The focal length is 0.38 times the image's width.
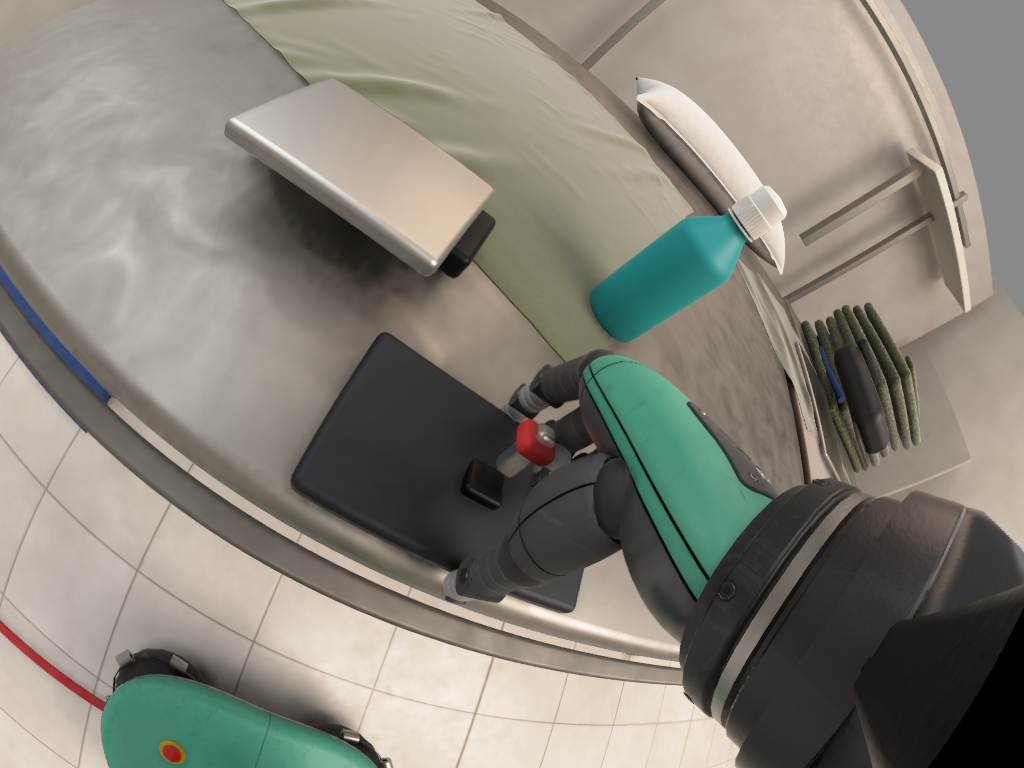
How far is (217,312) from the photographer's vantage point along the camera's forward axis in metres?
0.154

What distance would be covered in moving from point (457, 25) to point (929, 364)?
10.309ft

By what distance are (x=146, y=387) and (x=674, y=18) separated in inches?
83.87

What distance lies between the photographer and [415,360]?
0.190 m

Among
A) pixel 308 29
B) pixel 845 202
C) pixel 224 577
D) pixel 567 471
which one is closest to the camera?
pixel 567 471

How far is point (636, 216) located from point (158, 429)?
0.603 metres

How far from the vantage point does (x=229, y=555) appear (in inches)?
25.41

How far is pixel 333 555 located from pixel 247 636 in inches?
11.55

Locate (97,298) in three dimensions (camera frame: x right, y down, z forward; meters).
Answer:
(-0.201, -0.042, 0.112)

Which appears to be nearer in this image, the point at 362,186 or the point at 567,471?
the point at 567,471

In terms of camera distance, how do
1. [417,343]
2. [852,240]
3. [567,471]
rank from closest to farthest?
[567,471], [417,343], [852,240]

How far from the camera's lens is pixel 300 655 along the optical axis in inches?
25.25

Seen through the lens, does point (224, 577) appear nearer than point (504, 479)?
No

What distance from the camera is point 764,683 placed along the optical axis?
3.9 cm

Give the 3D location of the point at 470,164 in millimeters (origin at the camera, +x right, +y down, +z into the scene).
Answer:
(-37, -198, 317)

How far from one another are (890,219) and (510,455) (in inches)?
104.79

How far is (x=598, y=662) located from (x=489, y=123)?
0.552m

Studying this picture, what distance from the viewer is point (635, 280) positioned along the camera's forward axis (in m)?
0.304

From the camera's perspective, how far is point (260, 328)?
167 millimetres

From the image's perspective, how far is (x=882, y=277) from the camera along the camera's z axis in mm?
1632

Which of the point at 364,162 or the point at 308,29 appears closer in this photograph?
the point at 364,162

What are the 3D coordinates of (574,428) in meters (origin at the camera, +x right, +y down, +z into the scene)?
(0.027, 0.019, 0.168)

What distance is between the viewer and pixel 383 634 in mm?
777
